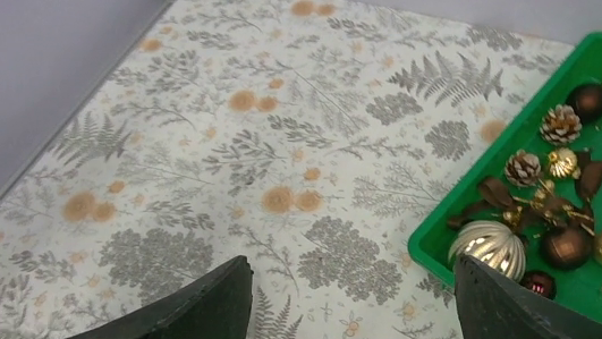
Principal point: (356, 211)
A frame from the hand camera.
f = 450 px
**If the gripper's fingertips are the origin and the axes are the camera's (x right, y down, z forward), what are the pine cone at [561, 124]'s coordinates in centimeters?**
[23.8, -11.9, 35.8]

